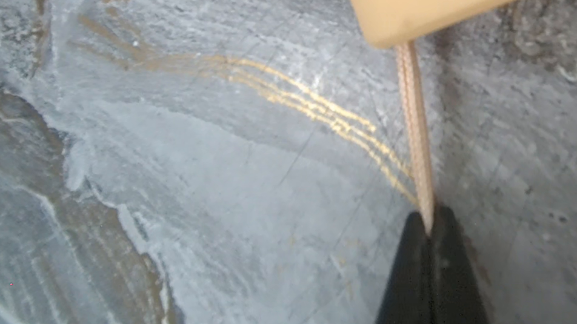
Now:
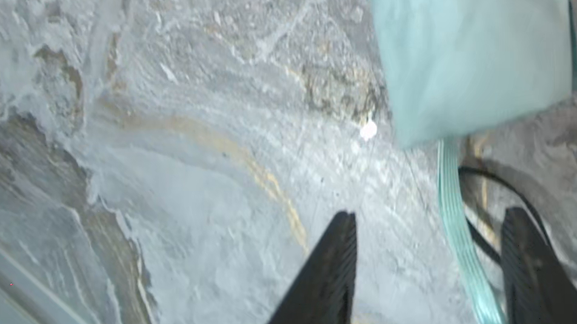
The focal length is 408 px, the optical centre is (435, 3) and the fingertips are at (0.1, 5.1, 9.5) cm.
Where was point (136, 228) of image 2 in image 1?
[155, 237]
